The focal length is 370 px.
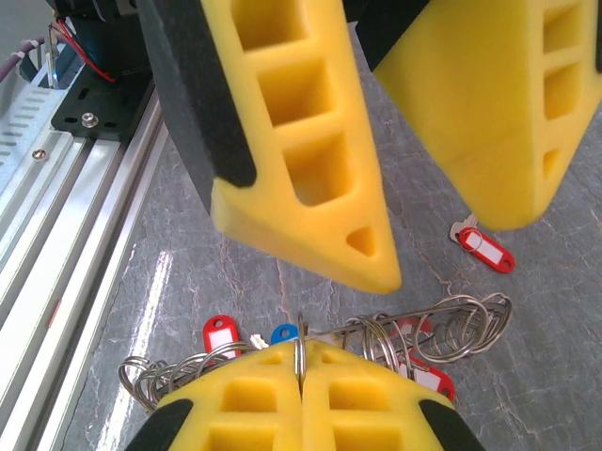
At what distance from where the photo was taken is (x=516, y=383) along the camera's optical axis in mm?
246

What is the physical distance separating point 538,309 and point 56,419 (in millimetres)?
332

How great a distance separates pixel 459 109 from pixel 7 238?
31.9 centimetres

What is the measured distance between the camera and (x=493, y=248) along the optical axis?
0.962 feet

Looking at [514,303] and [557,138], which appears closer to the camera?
[557,138]

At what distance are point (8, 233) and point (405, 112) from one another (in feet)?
0.995

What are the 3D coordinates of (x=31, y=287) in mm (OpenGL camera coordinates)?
(-191, -45, -254)

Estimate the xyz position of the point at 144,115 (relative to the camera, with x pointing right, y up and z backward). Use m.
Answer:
(-0.152, 0.102, -0.346)

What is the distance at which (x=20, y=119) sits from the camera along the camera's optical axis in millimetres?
330

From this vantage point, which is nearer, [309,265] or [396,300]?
[309,265]

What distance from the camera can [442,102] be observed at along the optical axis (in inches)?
3.57

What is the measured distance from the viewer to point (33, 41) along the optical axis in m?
0.375

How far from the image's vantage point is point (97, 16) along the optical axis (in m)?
0.297

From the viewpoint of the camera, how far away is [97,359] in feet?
0.763

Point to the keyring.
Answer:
(414,321)

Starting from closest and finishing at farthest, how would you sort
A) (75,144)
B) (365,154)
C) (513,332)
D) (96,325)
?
1. (365,154)
2. (96,325)
3. (513,332)
4. (75,144)

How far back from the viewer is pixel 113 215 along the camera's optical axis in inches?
11.37
